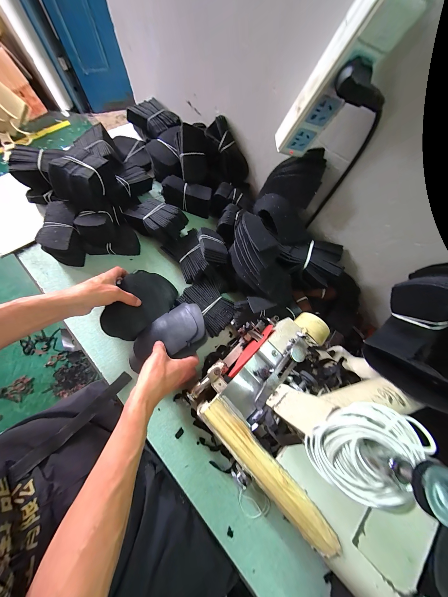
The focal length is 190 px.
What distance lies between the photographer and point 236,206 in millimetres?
461

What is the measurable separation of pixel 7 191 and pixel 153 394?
2.081 feet

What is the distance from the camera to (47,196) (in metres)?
0.46

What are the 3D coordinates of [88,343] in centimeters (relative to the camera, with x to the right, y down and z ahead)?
(-29.5, 9.7, 41.6)

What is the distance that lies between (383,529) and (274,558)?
0.22 metres

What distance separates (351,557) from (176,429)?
0.30m

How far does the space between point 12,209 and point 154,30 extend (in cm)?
60.2

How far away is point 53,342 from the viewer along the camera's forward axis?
3.448 feet

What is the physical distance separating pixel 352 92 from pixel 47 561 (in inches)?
23.54

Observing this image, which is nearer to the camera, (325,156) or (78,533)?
(78,533)

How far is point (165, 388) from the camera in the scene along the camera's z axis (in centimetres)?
30.9

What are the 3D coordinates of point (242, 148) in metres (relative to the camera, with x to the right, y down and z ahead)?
(0.043, -0.343, 0.436)

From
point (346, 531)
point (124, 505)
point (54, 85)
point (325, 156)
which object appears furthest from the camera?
point (54, 85)

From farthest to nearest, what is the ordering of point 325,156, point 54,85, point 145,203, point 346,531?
point 54,85, point 145,203, point 325,156, point 346,531

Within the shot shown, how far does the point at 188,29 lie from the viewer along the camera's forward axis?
1.614 ft

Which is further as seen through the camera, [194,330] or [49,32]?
[49,32]

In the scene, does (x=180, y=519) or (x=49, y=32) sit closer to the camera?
(x=180, y=519)

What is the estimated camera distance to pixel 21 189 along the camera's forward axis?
19.14 inches

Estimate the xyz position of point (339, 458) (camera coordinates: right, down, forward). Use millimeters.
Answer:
(80, 111, 132)

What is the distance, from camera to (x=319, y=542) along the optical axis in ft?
0.82

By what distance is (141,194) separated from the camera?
52.1 cm

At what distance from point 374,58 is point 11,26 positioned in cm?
204.7

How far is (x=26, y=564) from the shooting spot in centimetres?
21.6
